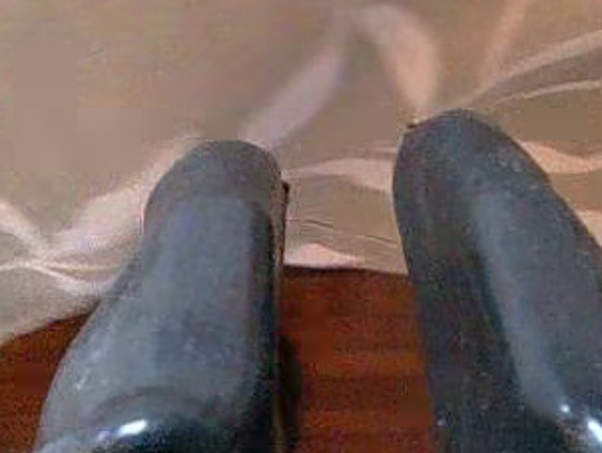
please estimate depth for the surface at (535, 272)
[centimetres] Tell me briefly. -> Relative to the camera, the surface at (535, 272) sits at a depth of 6 centimetres.
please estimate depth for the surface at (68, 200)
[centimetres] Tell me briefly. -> Relative to the camera, the surface at (68, 200) sits at a depth of 15 centimetres.
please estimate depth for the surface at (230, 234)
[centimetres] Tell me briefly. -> Relative to the camera, the surface at (230, 234) sits at a depth of 7 centimetres.
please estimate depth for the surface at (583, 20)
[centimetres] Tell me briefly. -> Relative to the camera, the surface at (583, 20) sits at a depth of 12 centimetres.
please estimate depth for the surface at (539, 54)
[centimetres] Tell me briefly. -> Relative to the camera, the surface at (539, 54) sits at a depth of 13 centimetres.
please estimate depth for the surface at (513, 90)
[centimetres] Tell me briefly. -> Relative to the camera, the surface at (513, 90) sits at a depth of 14 centimetres.
